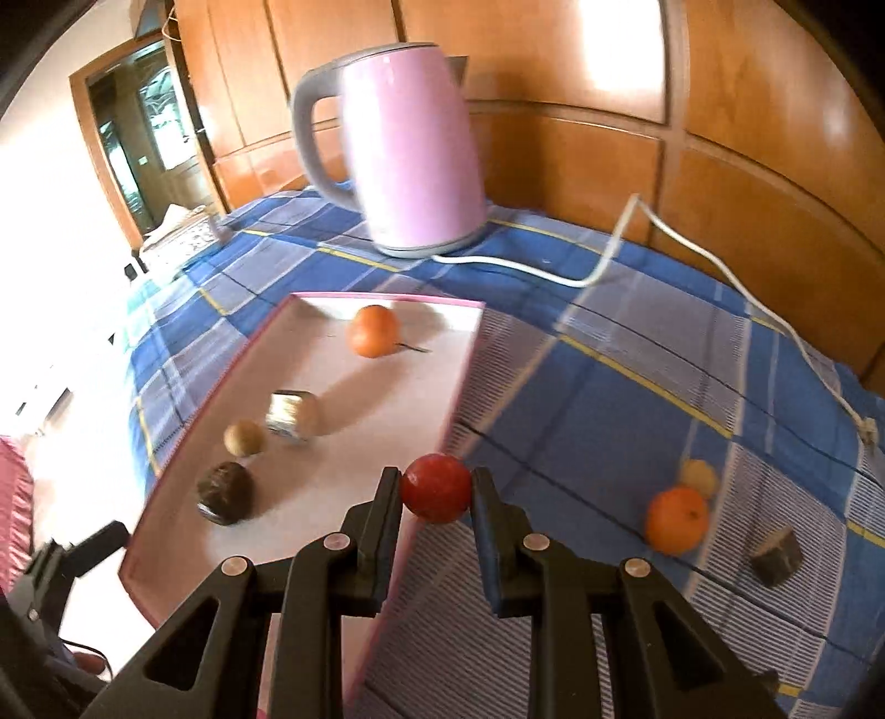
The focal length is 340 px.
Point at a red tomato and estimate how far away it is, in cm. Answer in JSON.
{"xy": [436, 495], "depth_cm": 10.5}
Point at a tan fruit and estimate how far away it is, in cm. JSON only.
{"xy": [698, 477], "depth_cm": 15.1}
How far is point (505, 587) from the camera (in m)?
0.07
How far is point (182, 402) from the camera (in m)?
0.26
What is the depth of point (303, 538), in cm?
17.2
